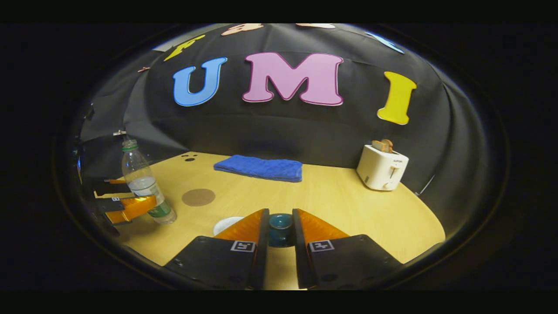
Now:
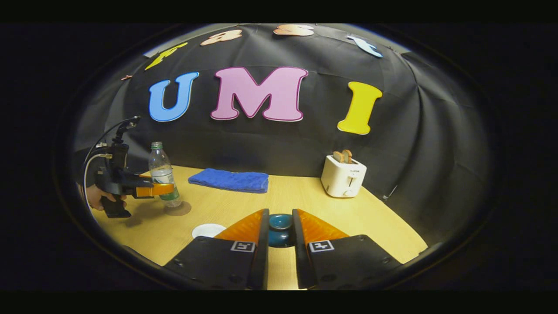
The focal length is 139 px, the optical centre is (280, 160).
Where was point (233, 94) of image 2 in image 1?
[267, 76]
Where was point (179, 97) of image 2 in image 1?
[207, 82]
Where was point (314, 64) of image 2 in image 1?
[346, 53]
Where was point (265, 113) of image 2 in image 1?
[302, 96]
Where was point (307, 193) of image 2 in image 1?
[344, 184]
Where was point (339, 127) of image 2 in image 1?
[379, 115]
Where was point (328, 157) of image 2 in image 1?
[366, 146]
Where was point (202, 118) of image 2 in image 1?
[233, 101]
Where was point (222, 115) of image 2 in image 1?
[255, 98]
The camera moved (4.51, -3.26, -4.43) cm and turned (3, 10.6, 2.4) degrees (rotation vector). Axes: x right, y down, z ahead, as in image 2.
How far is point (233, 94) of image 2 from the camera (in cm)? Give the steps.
Same point in image 1: (267, 76)
Lens distortion: too large to triangulate
Estimated depth ≈ 49.7 cm
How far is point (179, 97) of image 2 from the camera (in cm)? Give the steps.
Same point in image 1: (207, 82)
Lens distortion: too large to triangulate
Estimated depth ≈ 45.7 cm
